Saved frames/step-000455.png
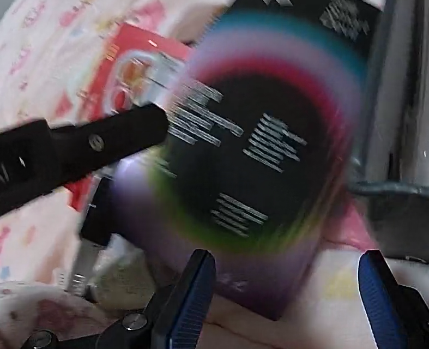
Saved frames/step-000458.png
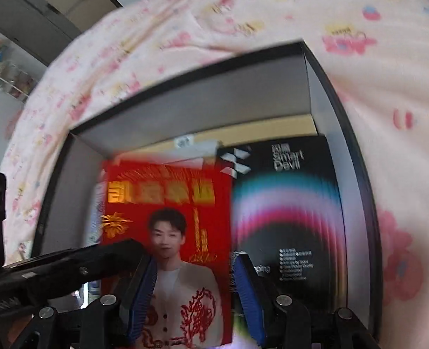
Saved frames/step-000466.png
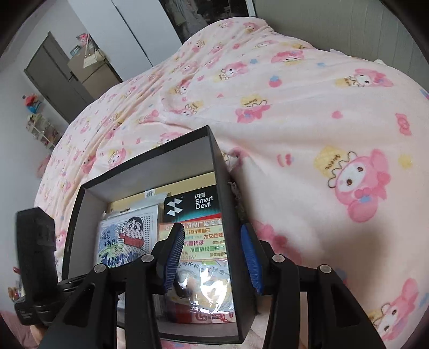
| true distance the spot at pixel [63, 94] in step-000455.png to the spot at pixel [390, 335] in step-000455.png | 361 mm |
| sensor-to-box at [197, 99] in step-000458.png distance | 203 mm |
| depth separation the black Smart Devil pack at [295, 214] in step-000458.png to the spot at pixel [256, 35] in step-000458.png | 141 mm |
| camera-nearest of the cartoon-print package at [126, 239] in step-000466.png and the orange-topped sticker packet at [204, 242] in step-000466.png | The orange-topped sticker packet |
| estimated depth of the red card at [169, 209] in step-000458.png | 146 mm |
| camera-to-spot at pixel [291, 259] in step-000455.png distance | 145 mm |
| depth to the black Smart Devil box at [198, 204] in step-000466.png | 223 mm |
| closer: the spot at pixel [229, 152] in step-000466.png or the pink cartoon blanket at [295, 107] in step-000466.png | The pink cartoon blanket at [295, 107] in step-000466.png |
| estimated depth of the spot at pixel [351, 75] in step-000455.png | 154 mm |
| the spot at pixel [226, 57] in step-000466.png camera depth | 418 mm |
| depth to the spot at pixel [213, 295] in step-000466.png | 153 mm |
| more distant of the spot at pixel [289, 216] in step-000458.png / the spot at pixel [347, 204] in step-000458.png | The spot at pixel [289, 216] in step-000458.png |
